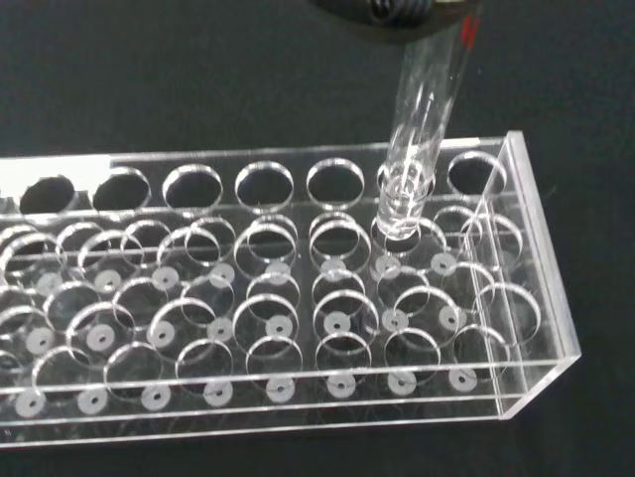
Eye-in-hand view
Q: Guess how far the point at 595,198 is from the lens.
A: The camera is separated from the point at 595,198 by 28.8 cm.
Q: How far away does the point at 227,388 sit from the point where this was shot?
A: The estimated depth of the point at 227,388 from the camera is 23.6 cm.
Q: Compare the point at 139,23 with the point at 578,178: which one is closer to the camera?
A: From the camera's viewpoint, the closer of the point at 139,23 and the point at 578,178 is the point at 578,178.
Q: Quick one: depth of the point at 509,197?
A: The distance from the camera to the point at 509,197 comes out to 20.2 cm.
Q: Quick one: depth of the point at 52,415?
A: The camera sees the point at 52,415 at a depth of 23.3 cm.
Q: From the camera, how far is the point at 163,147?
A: From where the picture was taken, the point at 163,147 is about 30.2 cm away.
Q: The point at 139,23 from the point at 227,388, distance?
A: The straight-line distance between the point at 139,23 and the point at 227,388 is 22.2 cm.
